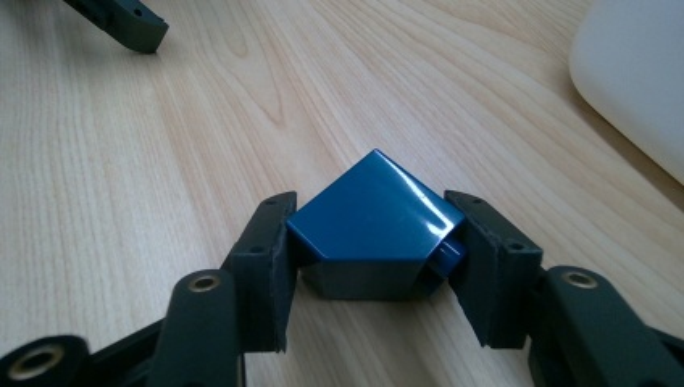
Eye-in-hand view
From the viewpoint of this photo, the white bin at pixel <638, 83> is 4.6 in away.
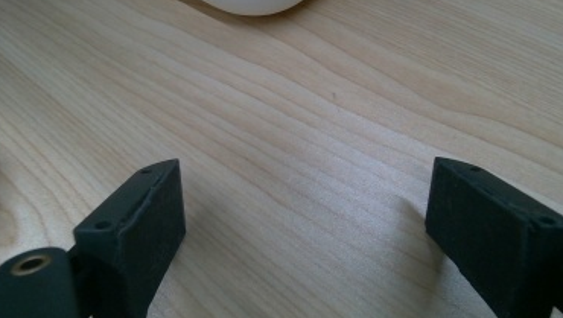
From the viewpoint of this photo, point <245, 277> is 3.7 in away.
